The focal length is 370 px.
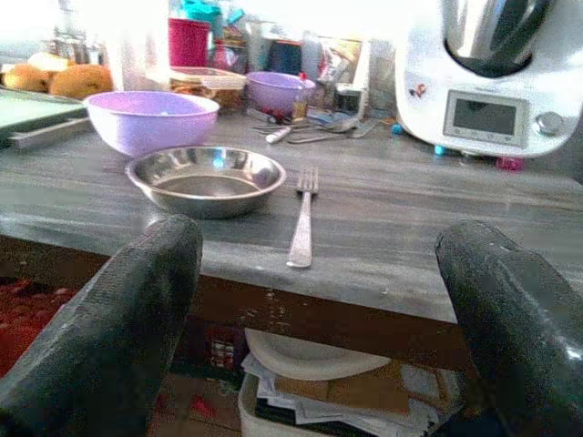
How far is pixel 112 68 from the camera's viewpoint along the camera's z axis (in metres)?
0.518

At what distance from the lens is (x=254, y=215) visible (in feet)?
1.039

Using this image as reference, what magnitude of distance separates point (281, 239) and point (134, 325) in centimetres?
22.6

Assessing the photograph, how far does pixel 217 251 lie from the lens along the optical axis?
0.264 meters

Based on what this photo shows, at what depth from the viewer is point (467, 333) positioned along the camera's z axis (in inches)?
3.38

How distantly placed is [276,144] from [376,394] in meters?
0.513

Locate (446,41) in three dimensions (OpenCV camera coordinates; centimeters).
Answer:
(27.1, -29.9, 63.1)

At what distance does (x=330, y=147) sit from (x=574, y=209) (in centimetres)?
31.6

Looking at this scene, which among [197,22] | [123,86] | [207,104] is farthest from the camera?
[197,22]

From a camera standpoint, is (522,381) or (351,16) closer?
(522,381)

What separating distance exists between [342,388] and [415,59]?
61.3 centimetres

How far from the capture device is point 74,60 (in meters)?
0.753

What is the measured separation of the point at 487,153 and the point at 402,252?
367 mm

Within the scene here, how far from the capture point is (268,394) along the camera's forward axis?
2.283 feet

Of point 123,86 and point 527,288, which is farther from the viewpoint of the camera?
point 123,86

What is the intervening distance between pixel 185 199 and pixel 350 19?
0.670 m

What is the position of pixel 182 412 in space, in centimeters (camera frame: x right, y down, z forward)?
(-26.8, 49.4, 90.8)

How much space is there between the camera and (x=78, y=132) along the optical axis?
485mm

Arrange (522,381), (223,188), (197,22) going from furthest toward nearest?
(197,22) > (223,188) > (522,381)

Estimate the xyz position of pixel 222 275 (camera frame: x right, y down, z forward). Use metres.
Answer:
(-0.047, 0.043, 0.257)

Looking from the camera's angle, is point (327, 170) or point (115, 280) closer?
point (115, 280)

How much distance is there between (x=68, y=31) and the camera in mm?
770

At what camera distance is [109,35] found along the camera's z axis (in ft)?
1.632
